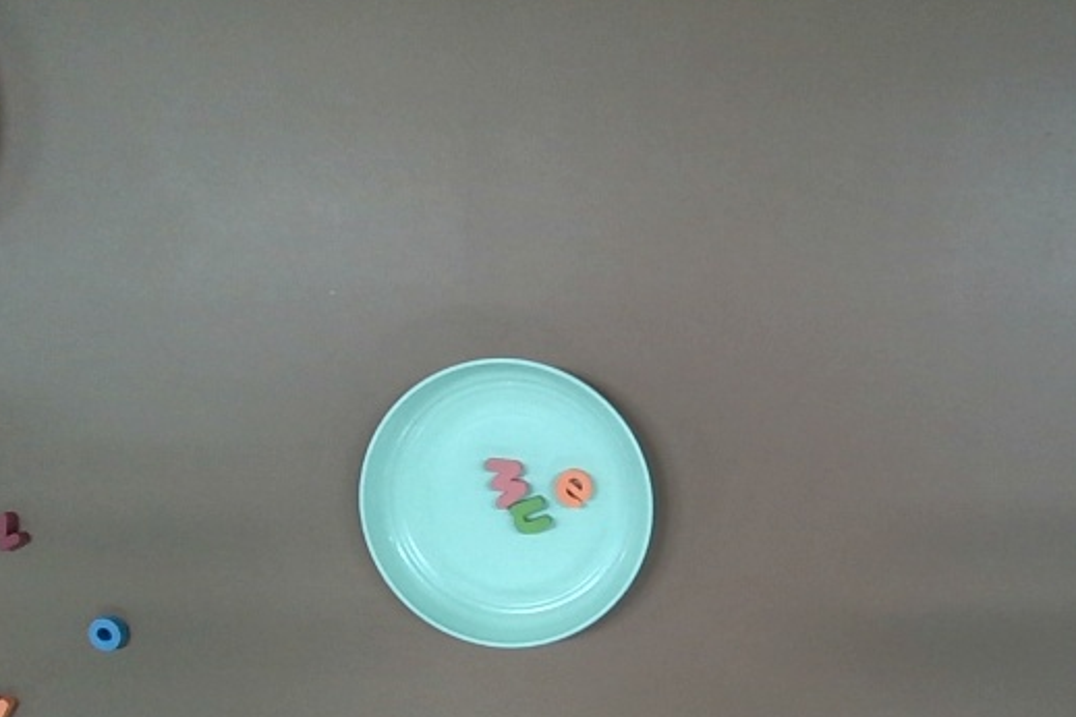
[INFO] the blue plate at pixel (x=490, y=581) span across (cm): 19.8
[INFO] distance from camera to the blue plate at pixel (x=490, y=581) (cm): 56.8
